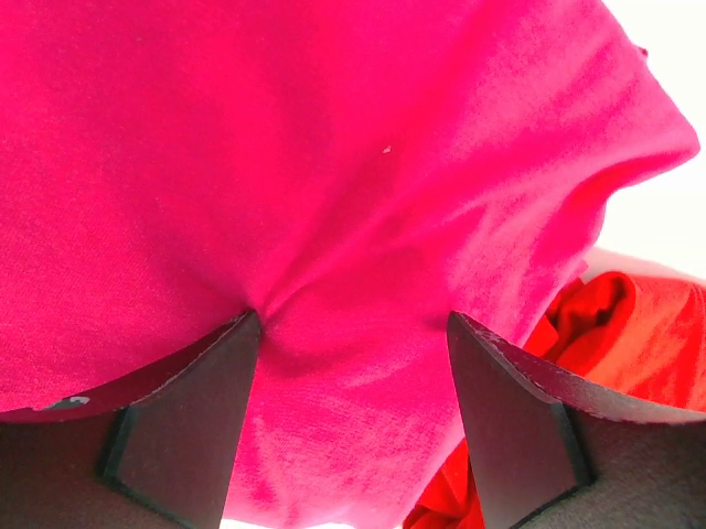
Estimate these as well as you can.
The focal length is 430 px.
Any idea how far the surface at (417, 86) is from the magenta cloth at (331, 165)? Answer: 3.4 cm.
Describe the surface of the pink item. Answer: Soft, finely woven, with creases
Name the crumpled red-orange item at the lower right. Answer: A piece of fabric
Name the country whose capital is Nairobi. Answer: Kenya
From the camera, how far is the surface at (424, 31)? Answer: 11.9 cm.
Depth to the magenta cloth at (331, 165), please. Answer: 12.9 cm.
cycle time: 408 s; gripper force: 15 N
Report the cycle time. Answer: The cycle time is 408 s.
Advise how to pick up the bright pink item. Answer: Pinch a raised fold between the fingers and lift it gently.
